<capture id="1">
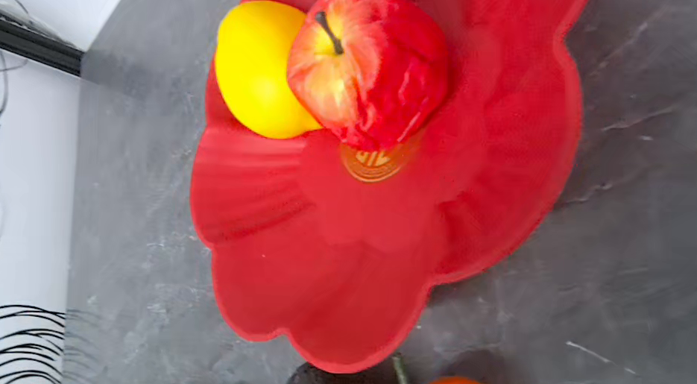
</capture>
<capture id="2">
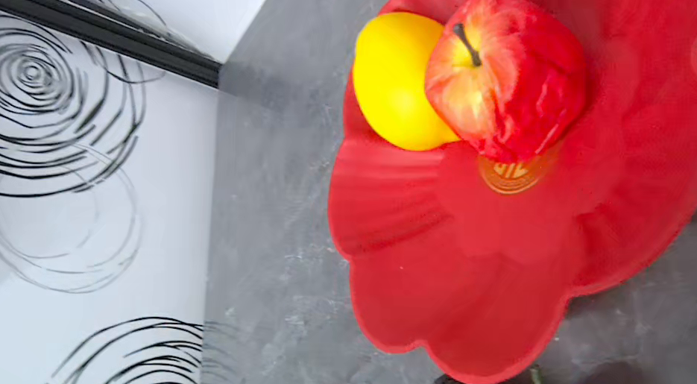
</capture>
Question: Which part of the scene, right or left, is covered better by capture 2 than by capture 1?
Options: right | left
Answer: left

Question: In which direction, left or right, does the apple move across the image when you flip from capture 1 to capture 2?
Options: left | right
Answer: right

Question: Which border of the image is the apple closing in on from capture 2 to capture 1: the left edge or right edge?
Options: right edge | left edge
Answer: left edge

